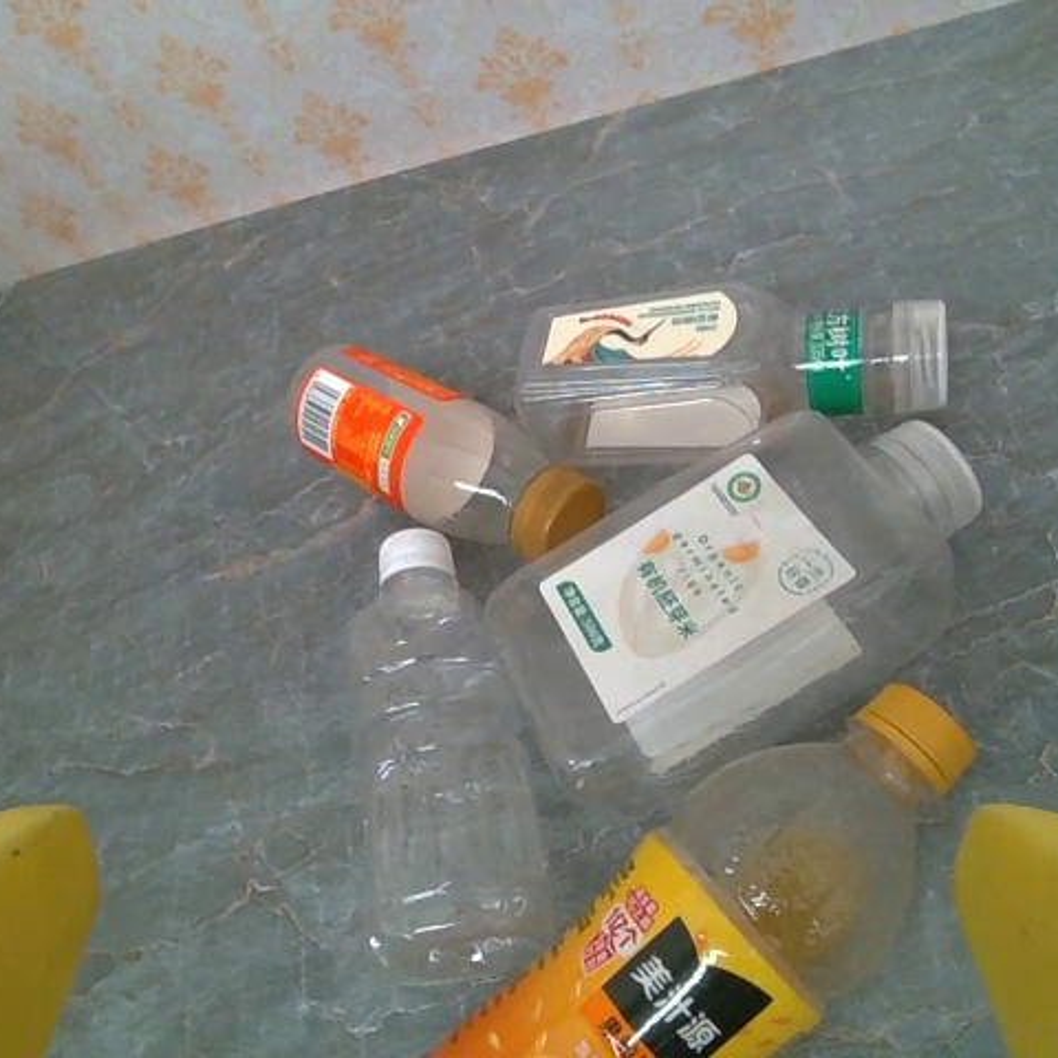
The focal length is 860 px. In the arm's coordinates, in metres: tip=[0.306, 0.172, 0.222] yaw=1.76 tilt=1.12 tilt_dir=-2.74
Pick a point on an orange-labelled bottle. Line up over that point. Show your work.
Orange-labelled bottle: pixel (735, 926)
Where the gripper would land: (780, 1005)
Gap right in the picture ≈ -0.007 m
Gap up in the picture ≈ 0.018 m
Picture right, in the arm's axes = (cos(yaw), sin(yaw)) = (cos(1.76), sin(1.76)) = (-0.188, 0.982)
Picture up, in the arm's axes = (-sin(yaw), cos(yaw)) = (-0.982, -0.188)
Move = gap right × picture right + gap up × picture up = -0.007 × (-0.188, 0.982) + 0.018 × (-0.982, -0.188) = (-0.016, -0.010) m
New position = tip + move = (0.306, 0.172) + (-0.016, -0.010) = (0.290, 0.162) m
Length of the move = √((-0.016)² + (-0.010)²) = 0.019 m
Already lined up (within 0.02 m)? 0.019 < 0.02, so yes
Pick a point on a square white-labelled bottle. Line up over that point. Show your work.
Square white-labelled bottle: pixel (724, 596)
Where the gripper would land: (780, 1005)
Gap right in the picture ≈ 0.003 m
Gap up in the picture ≈ 0.115 m
Picture right, in the arm's axes = (cos(yaw), sin(yaw)) = (cos(1.76), sin(1.76)) = (-0.188, 0.982)
Picture up, in the arm's axes = (-sin(yaw), cos(yaw)) = (-0.982, -0.188)
Move = gap right × picture right + gap up × picture up = 0.003 × (-0.188, 0.982) + 0.115 × (-0.982, -0.188) = (-0.113, -0.019) m
New position = tip + move = (0.306, 0.172) + (-0.113, -0.019) = (0.193, 0.153) m
Length of the move = √((-0.113)² + (-0.019)²) = 0.115 m
Already lined up (within 0.02 m)? 0.115 ≥ 0.02, so no
